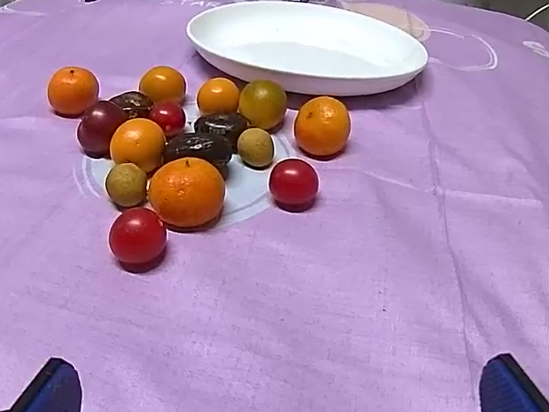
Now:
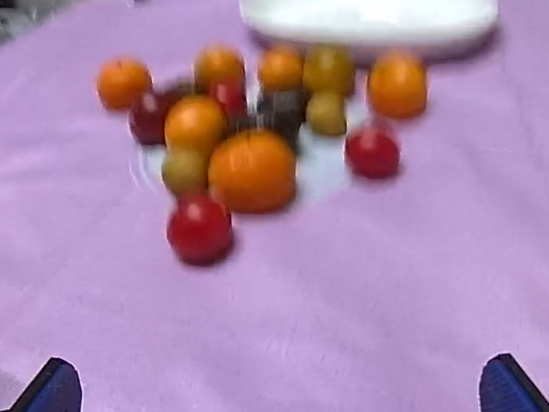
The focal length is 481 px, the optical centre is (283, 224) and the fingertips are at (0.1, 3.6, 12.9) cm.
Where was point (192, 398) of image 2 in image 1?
[128, 384]
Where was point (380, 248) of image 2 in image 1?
[293, 268]
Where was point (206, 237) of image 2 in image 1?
[143, 247]
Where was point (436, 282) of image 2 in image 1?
[339, 301]
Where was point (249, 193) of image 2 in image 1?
[183, 211]
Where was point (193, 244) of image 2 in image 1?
[131, 252]
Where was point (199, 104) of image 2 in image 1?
[144, 125]
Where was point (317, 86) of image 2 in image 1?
[250, 113]
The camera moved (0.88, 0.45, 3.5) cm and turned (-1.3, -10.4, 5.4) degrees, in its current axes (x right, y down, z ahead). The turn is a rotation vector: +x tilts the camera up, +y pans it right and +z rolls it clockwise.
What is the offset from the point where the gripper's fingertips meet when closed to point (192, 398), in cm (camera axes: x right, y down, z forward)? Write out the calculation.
Match in image 1: (128, 384)
Lens distortion: too large to triangulate
Depth: about 16.5 cm
Right of the camera: about -3.3 cm
Down from the camera: about 6.4 cm
From the fingertips = (right, down, depth) - fingertips = (-3.3, 6.4, 16.5) - (0.1, 3.6, 12.9) = (-3.4, 2.8, 3.6) cm
Is that point where the fingertips would close? no
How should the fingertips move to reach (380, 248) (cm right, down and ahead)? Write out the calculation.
Match in image 1: (293, 268)
Lens distortion: small
With the camera's turn undone = (293, 268) rotated by (1.3, 10.4, -5.4) degrees = (385, 252)
Disparity in x = 385 - 380 = 5 px, too small to triangulate
Depth: about 21.5 cm
Right of the camera = (x - centre x) * depth / focal length = (380 - 283) * 21.5 / 481 = 4.3 cm
Down from the camera = (y - centre y) * depth / focal length = (248 - 224) * 21.5 / 481 = 1.1 cm
From the fingertips = (right, down, depth) - fingertips = (4.3, 1.1, 21.5) - (0.1, 3.6, 12.9) = (4.2, -2.5, 8.6) cm
Is that point where the fingertips would close? no
